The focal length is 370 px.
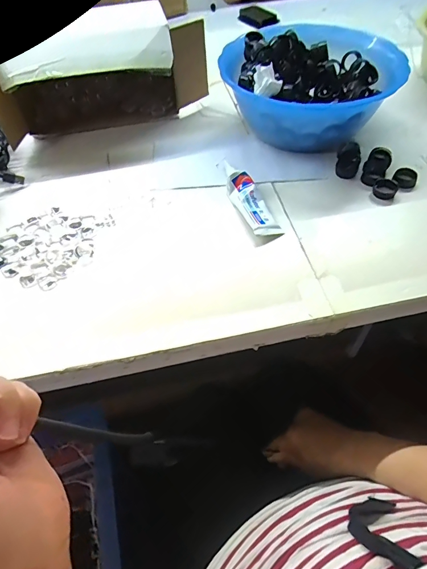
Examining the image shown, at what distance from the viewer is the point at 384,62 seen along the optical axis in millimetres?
508

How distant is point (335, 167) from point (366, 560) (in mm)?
423

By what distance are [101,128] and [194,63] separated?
18.0cm

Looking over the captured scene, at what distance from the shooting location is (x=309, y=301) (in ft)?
1.245

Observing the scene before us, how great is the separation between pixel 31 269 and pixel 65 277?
4.1 centimetres

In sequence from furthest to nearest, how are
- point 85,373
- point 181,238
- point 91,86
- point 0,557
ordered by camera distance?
point 91,86, point 181,238, point 85,373, point 0,557

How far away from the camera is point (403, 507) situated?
0.350m

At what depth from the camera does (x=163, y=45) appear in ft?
1.662

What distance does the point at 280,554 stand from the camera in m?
0.320

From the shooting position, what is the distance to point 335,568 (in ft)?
0.897

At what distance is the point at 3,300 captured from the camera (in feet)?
1.330

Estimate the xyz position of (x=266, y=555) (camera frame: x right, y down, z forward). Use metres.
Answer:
(0.047, 0.241, 0.334)

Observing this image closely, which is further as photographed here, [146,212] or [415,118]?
[415,118]

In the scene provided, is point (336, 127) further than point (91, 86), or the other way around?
point (91, 86)

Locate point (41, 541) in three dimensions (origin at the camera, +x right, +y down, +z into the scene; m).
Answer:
(-0.076, 0.113, 0.165)

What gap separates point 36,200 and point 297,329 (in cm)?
37.8

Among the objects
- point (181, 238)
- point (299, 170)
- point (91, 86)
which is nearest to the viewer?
point (181, 238)

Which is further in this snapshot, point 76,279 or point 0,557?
point 76,279

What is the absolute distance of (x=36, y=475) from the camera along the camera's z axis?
191 mm

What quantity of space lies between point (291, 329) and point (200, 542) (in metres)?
0.539

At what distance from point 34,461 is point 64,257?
0.269 metres

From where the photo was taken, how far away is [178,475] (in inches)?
28.79

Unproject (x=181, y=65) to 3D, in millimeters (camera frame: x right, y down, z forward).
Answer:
(-48, -330, 564)
